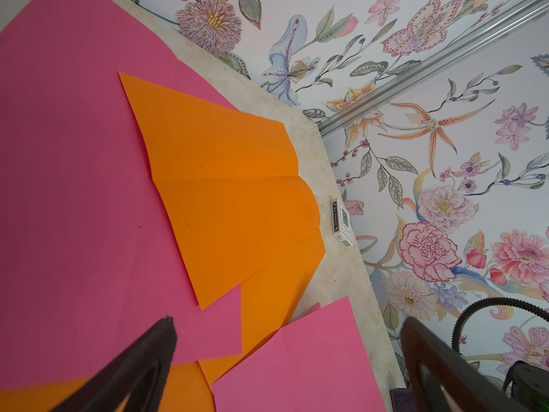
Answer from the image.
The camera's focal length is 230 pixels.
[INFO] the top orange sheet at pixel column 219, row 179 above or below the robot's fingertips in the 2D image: above
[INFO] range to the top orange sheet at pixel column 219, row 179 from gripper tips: 8.1 inches
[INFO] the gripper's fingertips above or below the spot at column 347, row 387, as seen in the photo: above
